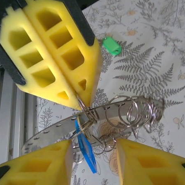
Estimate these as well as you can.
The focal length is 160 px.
how wide would u say the green key at pixel (112, 46) is
(in millimetres)
=> about 23 mm
closest to cam between the blue key at pixel (85, 149) and the green key at pixel (112, 46)?
=> the blue key
